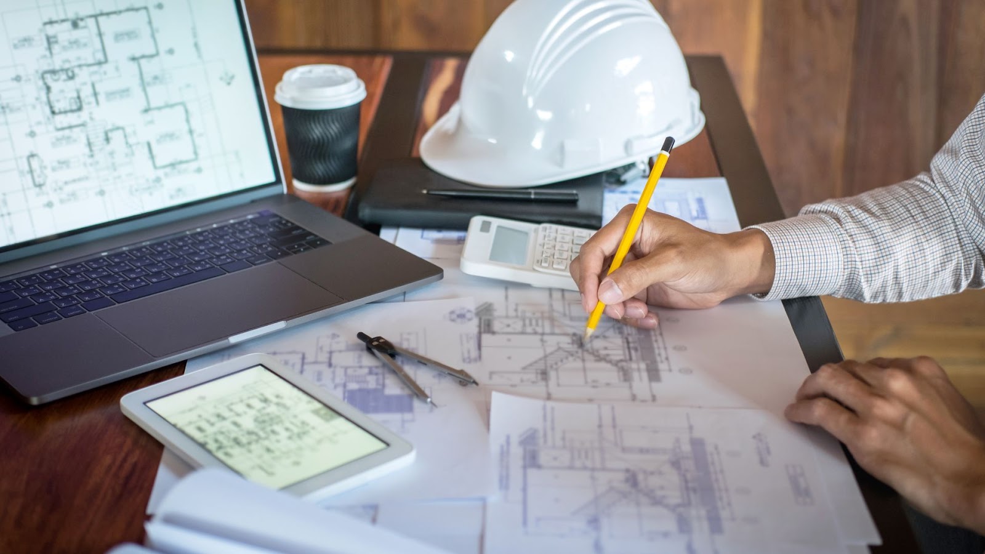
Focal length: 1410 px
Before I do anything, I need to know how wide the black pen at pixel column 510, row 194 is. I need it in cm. Roughly 1 cm.
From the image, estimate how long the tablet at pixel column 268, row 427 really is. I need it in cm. Roughly 20 cm.
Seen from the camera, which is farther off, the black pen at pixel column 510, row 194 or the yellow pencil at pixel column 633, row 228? The black pen is deeper.
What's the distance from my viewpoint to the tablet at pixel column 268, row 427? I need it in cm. Depth: 95 cm.
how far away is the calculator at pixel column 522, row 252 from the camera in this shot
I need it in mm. 1182 mm.
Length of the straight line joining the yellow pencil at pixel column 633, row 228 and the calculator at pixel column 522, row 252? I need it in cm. ~13 cm
